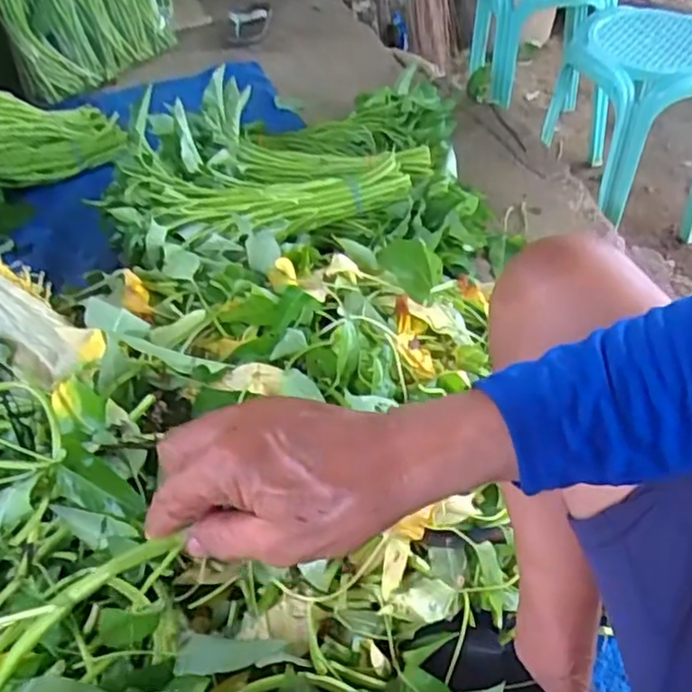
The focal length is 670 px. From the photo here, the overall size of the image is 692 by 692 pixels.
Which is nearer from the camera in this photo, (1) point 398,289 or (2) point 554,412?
(2) point 554,412

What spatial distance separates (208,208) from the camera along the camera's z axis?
116.1 centimetres

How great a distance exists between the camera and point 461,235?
122.4cm

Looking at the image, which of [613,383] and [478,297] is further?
[478,297]

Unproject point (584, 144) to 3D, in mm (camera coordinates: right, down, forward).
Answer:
(720, -585, 2074)

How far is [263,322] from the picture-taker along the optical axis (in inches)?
36.64

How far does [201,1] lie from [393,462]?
2.08 metres

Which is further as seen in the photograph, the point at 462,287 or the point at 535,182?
the point at 535,182

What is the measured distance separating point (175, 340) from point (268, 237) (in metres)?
0.24

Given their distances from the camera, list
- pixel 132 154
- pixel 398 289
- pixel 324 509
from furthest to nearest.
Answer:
pixel 132 154, pixel 398 289, pixel 324 509

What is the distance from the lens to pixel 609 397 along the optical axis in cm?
33.8

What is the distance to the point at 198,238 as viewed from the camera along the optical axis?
1.15 m

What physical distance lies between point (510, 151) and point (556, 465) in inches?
52.93

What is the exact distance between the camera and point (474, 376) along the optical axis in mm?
876

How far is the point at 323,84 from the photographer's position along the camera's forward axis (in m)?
1.82

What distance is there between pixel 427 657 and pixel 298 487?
431 mm

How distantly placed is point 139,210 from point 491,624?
807 mm

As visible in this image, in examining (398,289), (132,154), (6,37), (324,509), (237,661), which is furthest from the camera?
(6,37)

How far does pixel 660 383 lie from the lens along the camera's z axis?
0.34 m

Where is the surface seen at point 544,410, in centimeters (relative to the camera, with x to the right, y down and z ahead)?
(10.2, 3.4, 33.4)

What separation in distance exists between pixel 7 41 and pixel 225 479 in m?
1.67

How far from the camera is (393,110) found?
4.696 feet

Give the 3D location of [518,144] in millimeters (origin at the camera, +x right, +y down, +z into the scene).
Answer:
(396, -440, 1582)
